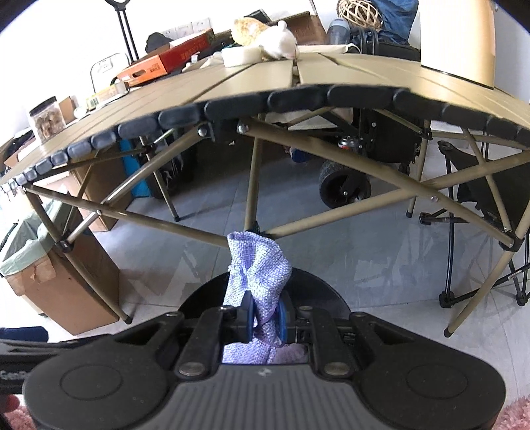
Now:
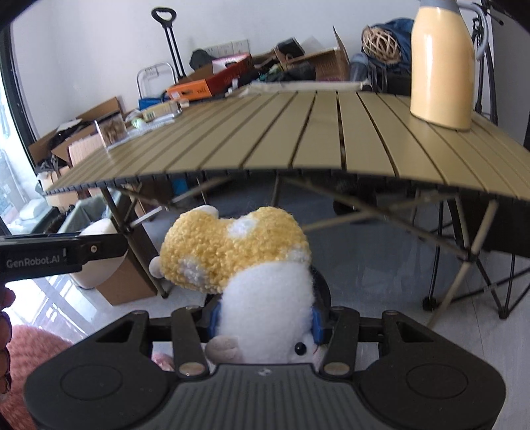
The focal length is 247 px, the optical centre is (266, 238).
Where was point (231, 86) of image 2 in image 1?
[189, 61]
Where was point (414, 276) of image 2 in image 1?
[424, 267]
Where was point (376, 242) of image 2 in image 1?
[375, 232]
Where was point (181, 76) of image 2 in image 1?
[134, 61]
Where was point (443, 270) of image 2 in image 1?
[453, 257]
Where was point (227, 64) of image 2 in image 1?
[185, 41]
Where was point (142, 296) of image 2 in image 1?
[102, 323]
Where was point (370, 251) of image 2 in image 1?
[369, 243]
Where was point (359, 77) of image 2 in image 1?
[342, 42]
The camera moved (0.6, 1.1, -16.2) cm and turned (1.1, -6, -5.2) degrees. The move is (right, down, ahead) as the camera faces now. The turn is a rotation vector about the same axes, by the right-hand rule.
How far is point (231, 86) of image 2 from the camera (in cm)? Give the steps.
Same point in image 1: (189, 61)
Lens distortion: too large to triangulate
Estimated depth ≈ 82.8 cm
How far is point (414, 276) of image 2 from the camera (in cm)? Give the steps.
Same point in image 1: (424, 267)
Lens distortion: too large to triangulate
Estimated depth ≈ 69.2 cm
